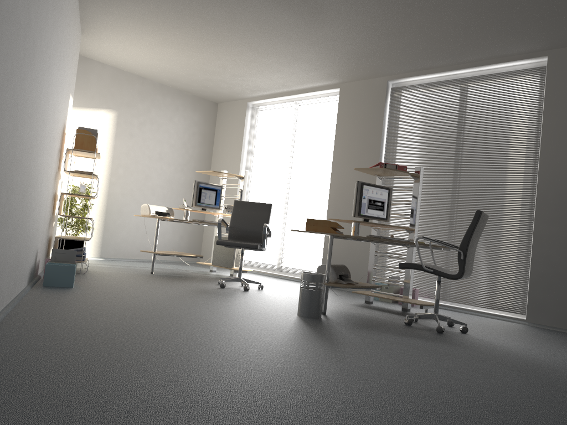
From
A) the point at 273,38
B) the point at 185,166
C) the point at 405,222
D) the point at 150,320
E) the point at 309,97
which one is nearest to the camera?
the point at 150,320

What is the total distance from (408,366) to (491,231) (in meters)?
3.37

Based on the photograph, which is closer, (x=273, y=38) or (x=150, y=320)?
(x=150, y=320)

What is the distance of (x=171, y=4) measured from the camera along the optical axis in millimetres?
5242

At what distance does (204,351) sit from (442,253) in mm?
4124

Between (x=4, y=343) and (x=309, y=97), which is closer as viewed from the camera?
(x=4, y=343)

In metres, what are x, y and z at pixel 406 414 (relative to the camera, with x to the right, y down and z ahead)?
(0.49, 0.81, 1.98)

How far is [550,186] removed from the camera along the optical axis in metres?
5.21

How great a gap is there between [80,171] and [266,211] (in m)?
2.23

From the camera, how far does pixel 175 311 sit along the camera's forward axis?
12.4 ft

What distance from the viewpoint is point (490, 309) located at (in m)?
5.55

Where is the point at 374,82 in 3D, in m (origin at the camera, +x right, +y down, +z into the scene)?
(1.27, -1.82, 6.87)

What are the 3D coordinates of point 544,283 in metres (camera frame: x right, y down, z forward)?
(2.73, 0.74, 5.15)

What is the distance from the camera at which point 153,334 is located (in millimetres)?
2909

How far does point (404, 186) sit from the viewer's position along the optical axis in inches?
214

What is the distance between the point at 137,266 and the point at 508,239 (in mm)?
4926

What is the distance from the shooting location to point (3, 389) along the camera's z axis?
1.78 m

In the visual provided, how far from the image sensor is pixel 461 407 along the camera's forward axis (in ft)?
7.04

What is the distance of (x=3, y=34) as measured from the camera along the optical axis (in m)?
2.17

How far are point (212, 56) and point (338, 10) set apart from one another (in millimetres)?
2304

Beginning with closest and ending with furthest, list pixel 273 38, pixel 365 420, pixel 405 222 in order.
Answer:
pixel 365 420, pixel 273 38, pixel 405 222

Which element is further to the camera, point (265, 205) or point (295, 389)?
point (265, 205)

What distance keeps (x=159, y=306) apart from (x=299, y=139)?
14.8ft
